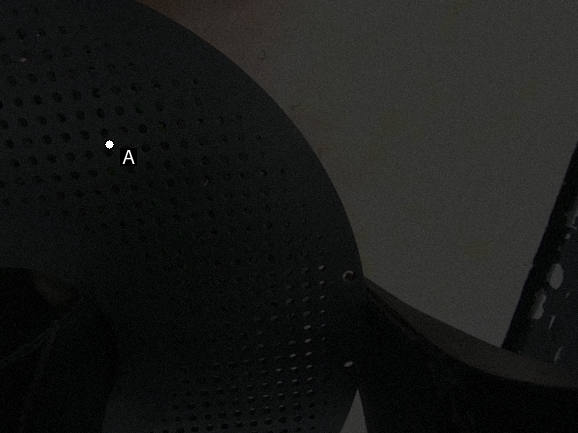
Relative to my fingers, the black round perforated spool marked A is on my left.
